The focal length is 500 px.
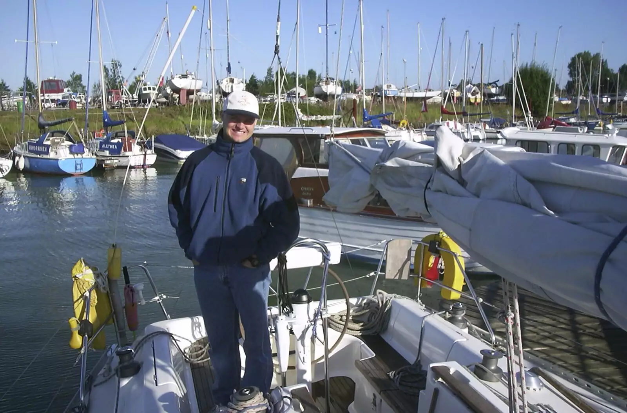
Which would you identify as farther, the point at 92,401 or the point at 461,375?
the point at 92,401

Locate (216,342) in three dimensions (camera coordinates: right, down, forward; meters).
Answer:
(-0.51, 0.72, 2.66)

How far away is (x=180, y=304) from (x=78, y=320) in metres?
4.13

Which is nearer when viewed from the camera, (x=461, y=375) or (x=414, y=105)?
(x=461, y=375)

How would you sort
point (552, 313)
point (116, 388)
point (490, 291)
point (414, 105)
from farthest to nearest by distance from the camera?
point (414, 105) → point (490, 291) → point (552, 313) → point (116, 388)

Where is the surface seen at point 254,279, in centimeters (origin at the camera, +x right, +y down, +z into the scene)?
(-29, 36, 252)

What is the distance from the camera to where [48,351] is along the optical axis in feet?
21.0

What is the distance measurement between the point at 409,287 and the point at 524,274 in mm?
7134

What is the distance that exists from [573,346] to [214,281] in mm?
4642

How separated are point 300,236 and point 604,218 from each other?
26.5 feet

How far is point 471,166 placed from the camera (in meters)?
2.12

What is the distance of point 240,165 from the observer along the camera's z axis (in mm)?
2475

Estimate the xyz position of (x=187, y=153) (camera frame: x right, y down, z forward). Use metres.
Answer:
(-6.78, -2.89, 27.09)

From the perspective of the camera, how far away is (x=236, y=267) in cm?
248

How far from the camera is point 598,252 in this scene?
4.60ft

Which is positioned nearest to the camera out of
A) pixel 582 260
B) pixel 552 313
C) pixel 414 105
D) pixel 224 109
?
pixel 582 260

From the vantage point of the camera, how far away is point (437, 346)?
343 centimetres

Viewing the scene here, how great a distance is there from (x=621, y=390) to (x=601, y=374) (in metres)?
0.30

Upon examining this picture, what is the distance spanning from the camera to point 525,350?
514cm

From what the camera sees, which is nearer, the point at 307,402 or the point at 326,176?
the point at 307,402

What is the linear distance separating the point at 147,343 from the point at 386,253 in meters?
2.18

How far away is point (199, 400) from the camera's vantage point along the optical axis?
323cm

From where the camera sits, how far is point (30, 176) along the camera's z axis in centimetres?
2267
